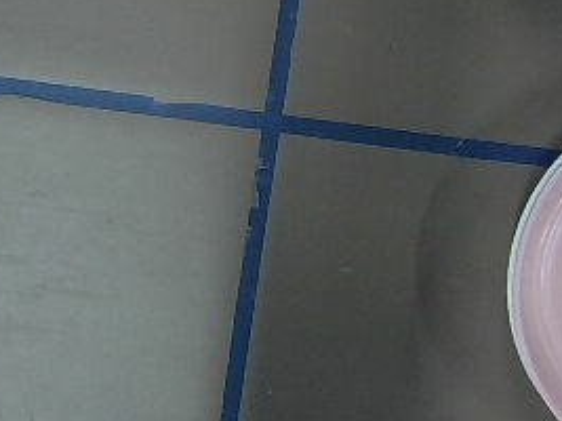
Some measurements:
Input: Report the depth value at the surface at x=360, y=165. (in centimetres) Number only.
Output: 53.1
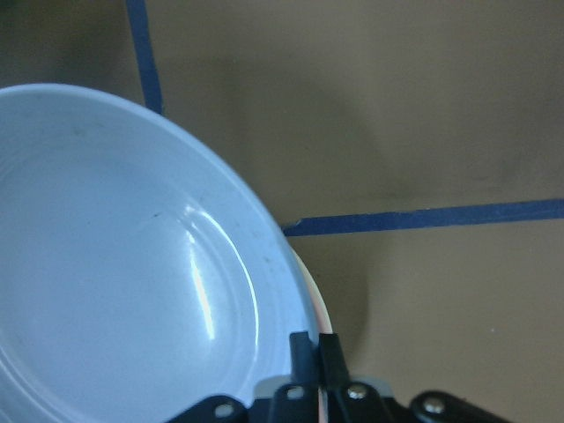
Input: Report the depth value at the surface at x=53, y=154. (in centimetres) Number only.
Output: 19.0
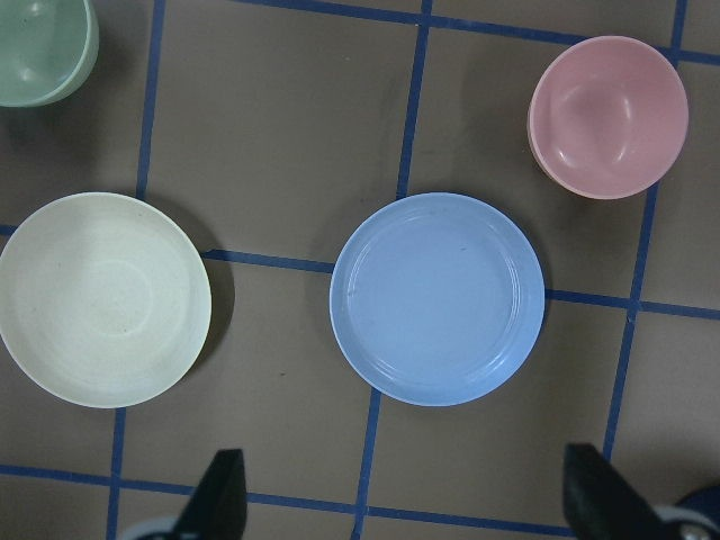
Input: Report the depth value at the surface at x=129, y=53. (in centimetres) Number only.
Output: 48.5
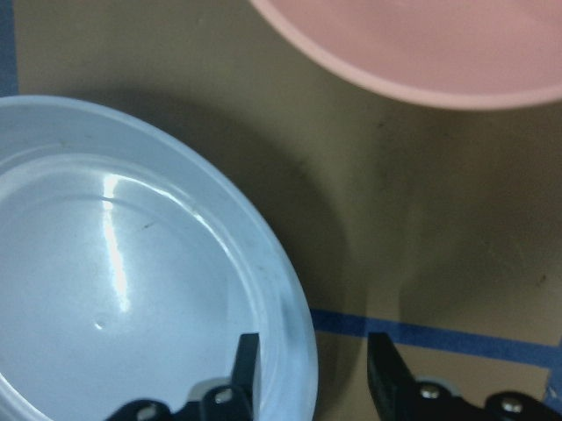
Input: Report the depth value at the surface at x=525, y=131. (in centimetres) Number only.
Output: 14.2
